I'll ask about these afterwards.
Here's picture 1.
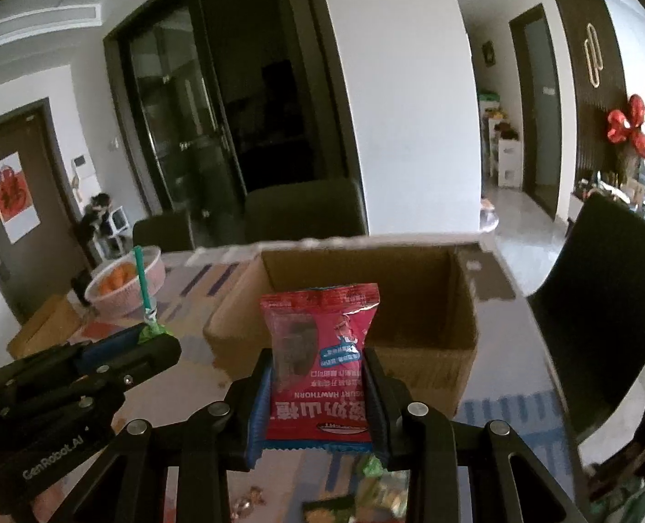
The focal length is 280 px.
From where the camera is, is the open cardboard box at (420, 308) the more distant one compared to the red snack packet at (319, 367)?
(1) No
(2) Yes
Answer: 2
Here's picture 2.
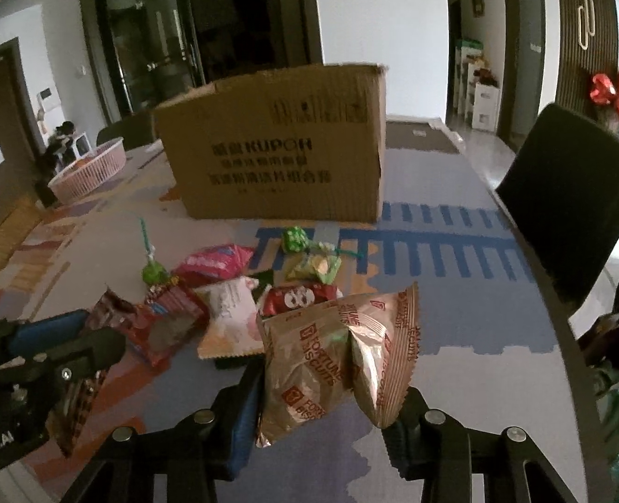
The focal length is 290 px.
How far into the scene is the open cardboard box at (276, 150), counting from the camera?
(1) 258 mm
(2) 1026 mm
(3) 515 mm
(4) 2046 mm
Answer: 1
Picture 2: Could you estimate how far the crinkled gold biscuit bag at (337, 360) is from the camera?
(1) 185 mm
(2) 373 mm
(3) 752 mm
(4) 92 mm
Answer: 4
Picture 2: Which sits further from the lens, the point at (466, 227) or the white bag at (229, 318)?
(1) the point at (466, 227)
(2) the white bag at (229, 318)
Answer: 1
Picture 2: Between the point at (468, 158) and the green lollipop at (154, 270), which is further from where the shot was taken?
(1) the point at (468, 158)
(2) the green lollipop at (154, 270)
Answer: 1
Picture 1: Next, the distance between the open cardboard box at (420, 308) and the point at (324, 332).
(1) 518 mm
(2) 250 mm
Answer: 2
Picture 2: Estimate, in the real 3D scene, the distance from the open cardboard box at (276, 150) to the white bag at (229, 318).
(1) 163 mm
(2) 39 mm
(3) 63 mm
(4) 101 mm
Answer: 1
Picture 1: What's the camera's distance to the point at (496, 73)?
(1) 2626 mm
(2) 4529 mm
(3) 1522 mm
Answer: 1
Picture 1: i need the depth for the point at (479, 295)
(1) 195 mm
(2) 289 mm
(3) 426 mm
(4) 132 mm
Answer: 3
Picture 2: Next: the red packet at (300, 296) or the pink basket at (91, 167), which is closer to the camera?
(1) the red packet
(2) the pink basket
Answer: 1
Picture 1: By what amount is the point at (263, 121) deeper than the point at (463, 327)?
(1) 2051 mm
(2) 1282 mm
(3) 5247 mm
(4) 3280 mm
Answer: 2
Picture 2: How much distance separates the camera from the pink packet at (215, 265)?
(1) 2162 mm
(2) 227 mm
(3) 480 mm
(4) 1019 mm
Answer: 2
